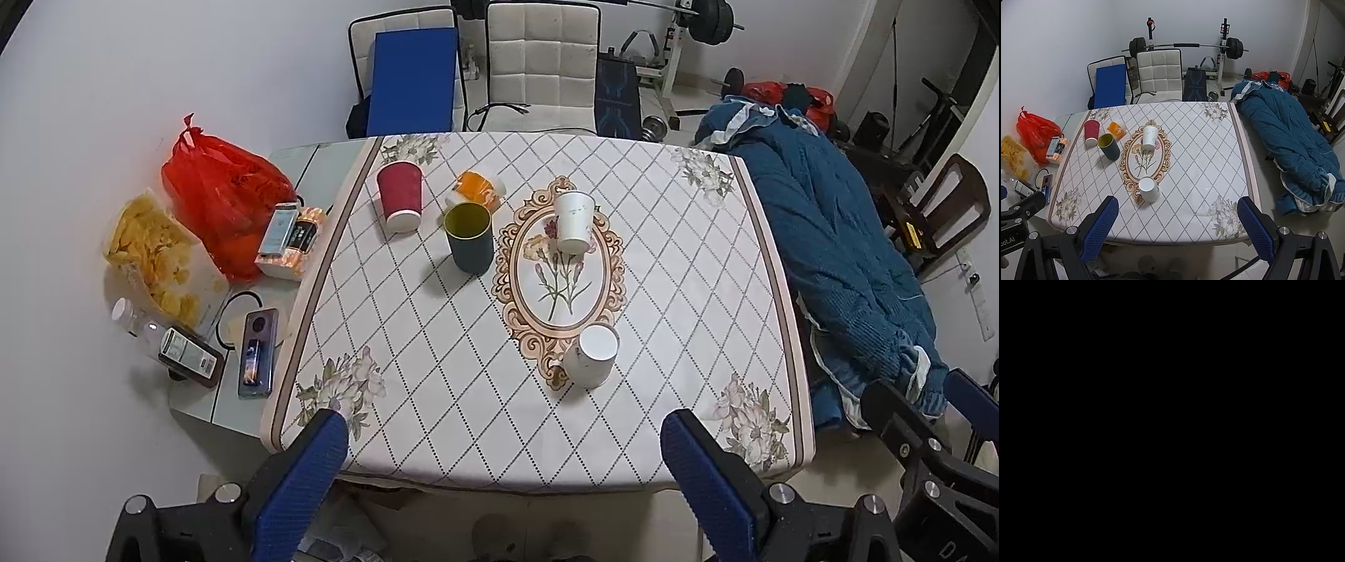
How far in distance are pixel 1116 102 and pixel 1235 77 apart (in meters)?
2.10

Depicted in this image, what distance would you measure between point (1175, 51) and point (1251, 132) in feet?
3.84

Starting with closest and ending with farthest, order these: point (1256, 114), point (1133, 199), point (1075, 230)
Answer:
point (1075, 230), point (1133, 199), point (1256, 114)

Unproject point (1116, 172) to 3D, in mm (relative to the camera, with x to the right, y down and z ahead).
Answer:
(-228, 125, 586)

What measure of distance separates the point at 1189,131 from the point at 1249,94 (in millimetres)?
1267

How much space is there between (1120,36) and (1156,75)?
3.999ft

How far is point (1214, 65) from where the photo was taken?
2.19 metres

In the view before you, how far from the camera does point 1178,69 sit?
1295 millimetres

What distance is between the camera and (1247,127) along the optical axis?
164.8 cm

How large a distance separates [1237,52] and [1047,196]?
2.29 metres

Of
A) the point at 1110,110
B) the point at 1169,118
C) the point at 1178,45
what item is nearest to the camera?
the point at 1169,118

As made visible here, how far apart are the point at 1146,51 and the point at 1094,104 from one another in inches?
25.73

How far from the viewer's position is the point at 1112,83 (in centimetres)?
122.9

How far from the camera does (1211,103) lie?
0.82m

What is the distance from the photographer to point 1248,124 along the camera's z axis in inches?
65.40

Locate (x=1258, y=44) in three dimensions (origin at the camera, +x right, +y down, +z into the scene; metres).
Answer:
(1.313, -1.550, 1.833)

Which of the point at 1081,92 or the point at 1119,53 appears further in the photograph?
the point at 1119,53

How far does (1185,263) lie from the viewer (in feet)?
2.80

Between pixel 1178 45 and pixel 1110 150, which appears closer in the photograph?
pixel 1110 150

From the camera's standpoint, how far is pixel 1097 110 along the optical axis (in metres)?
0.85

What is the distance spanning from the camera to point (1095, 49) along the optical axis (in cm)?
128.1

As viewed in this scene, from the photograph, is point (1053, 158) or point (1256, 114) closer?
point (1053, 158)

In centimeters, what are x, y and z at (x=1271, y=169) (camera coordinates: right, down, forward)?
(98.5, 27.6, 129.9)
